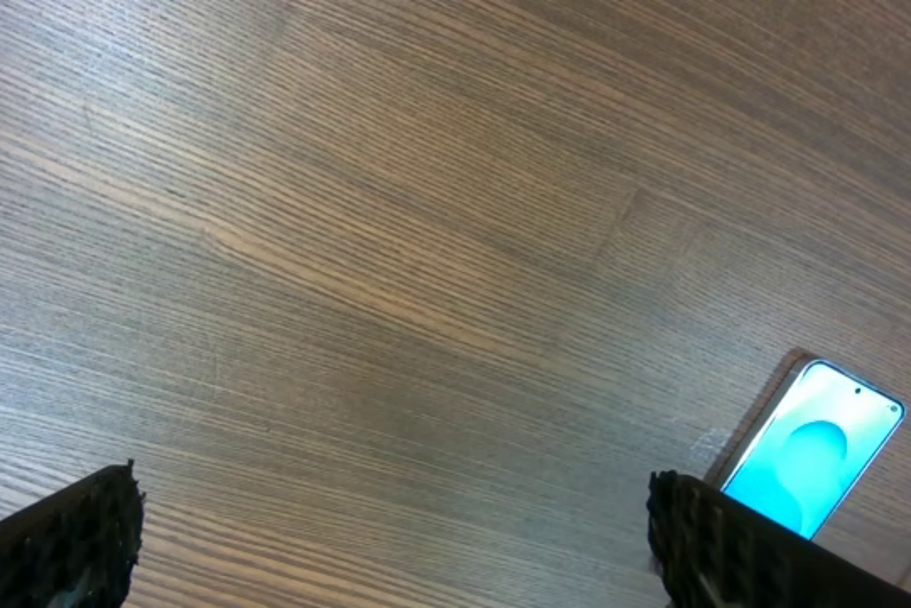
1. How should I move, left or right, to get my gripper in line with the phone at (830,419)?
right
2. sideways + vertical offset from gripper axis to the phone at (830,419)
right by 22 centimeters, down by 10 centimeters
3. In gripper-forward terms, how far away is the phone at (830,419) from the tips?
16 centimeters
